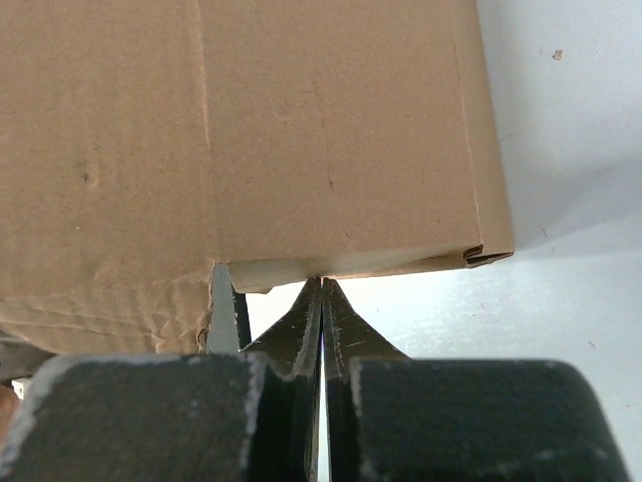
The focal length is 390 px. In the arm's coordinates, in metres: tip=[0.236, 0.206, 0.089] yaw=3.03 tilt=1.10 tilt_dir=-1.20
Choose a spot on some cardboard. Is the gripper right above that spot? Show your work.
Cardboard: pixel (273, 140)
Spot straight below the gripper: (424, 271)
Gap right in the picture ≈ 0.024 m (measured in the arm's xy plane; from this camera angle, the point appears left of the landing spot)
Gap up in the picture ≈ 0.042 m
Picture right, in the arm's axes = (cos(yaw), sin(yaw)) = (cos(3.03), sin(3.03)) = (-0.994, 0.111)
Picture up, in the arm's axes = (-sin(yaw), cos(yaw)) = (-0.111, -0.994)
Move = gap right × picture right + gap up × picture up = 0.024 × (-0.994, 0.111) + 0.042 × (-0.111, -0.994) = (-0.029, -0.039) m
Target = tip + move = (0.236, 0.206) + (-0.029, -0.039) = (0.207, 0.167) m
Length of the move = √((-0.029)² + (-0.039)²) = 0.049 m
Lined up (within 0.02 m)? 0.049 ≥ 0.02, so no
